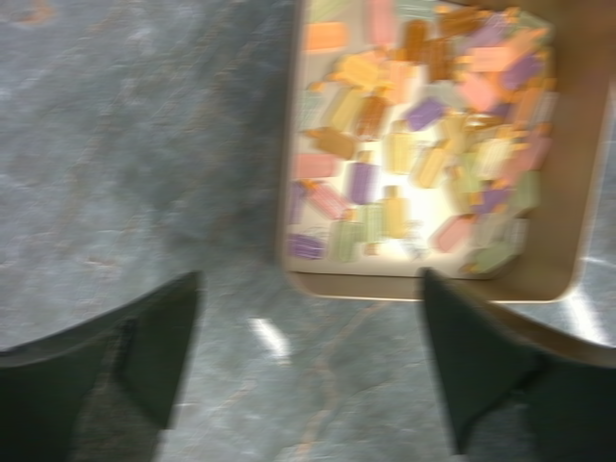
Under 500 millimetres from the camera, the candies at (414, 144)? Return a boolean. True
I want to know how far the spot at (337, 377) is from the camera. Looking through the camera, the spot at (337, 377) is about 270 millimetres away.
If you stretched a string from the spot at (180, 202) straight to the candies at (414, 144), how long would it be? The actual distance between the spot at (180, 202) and the candies at (414, 144) is close to 155 millimetres.
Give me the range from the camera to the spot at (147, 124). From the viewpoint of this photo, the spot at (147, 124) is 218 millimetres away.
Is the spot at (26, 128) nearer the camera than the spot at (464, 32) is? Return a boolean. True
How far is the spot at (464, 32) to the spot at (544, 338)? The actual distance between the spot at (464, 32) and the spot at (544, 338) is close to 226 millimetres.
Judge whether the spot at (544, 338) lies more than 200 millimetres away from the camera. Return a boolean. False
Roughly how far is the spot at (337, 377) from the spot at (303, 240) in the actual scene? Measured in 3D, the distance from the spot at (337, 377) to the spot at (303, 240) is 105 millimetres.
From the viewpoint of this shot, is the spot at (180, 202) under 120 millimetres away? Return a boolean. False
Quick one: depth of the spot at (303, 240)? The spot at (303, 240) sits 243 millimetres from the camera.
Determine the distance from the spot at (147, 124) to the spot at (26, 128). The straight-line distance between the spot at (147, 124) and the spot at (26, 128) is 63 millimetres.
